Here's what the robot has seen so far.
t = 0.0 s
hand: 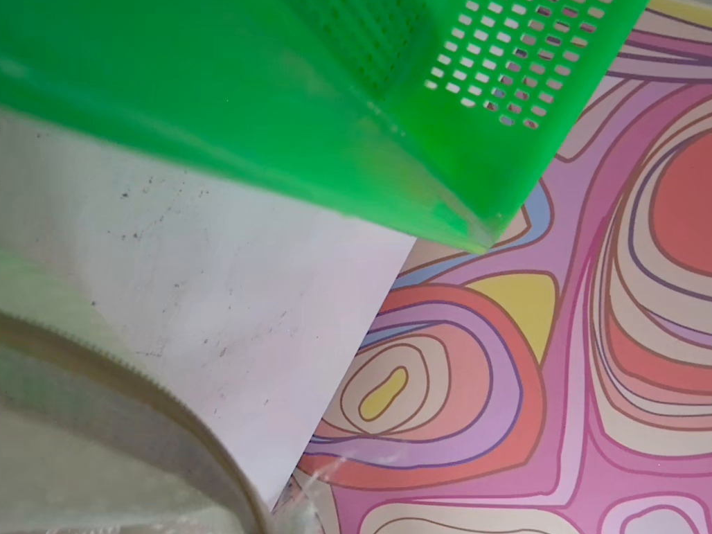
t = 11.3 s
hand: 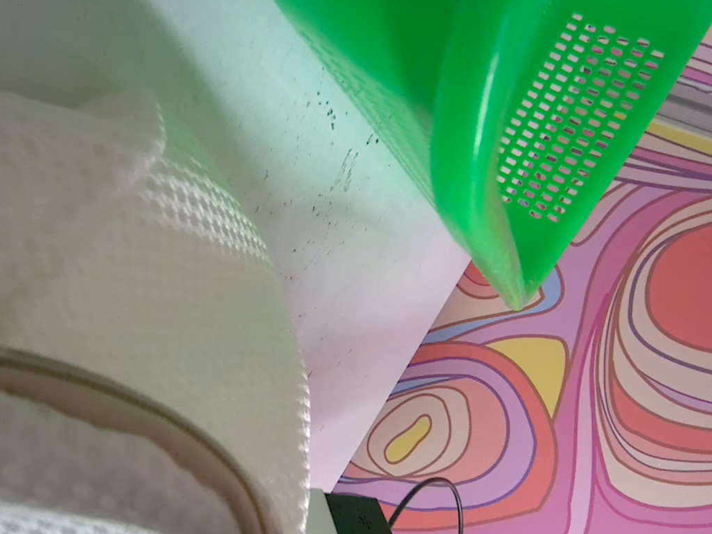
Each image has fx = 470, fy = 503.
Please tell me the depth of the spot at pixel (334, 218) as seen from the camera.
27.2 cm

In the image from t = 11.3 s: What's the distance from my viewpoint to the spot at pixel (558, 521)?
63.9 cm

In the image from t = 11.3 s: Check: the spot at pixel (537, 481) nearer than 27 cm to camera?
no

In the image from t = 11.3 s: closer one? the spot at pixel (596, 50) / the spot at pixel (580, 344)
the spot at pixel (596, 50)

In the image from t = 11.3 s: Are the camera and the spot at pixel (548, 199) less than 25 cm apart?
no

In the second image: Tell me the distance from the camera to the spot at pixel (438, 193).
10.5 cm

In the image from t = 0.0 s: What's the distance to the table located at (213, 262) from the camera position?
22.4 cm

